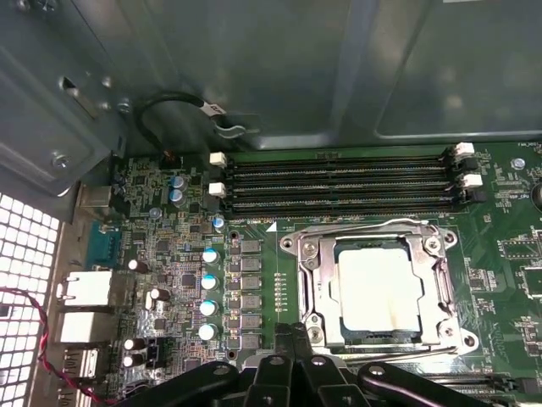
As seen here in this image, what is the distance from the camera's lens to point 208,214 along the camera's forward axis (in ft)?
0.679

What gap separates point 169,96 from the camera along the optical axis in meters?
0.167

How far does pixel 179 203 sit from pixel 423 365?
164mm

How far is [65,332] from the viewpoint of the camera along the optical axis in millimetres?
160

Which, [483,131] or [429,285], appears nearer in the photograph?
[429,285]

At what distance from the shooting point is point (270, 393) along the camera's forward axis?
86mm

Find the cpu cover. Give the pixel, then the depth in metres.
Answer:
(440, 280), 0.182 metres

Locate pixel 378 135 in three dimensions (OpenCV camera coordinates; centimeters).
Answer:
(6.7, -4.5, 20.9)

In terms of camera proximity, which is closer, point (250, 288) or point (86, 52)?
point (86, 52)

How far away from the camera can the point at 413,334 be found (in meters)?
0.173

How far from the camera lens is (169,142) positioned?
20.8cm

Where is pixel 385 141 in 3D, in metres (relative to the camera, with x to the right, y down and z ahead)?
(0.073, -0.043, 0.214)

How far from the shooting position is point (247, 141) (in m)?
0.215

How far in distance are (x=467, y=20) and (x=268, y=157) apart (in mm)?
125

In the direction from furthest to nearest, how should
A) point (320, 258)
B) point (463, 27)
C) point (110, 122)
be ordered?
point (320, 258) → point (110, 122) → point (463, 27)

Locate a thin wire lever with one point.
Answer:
(397, 220)

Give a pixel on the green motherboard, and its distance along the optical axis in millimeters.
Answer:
[508,255], 190 millimeters

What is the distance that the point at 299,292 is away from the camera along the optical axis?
185 millimetres

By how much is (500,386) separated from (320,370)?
0.376 ft

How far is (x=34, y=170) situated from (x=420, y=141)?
0.694 feet
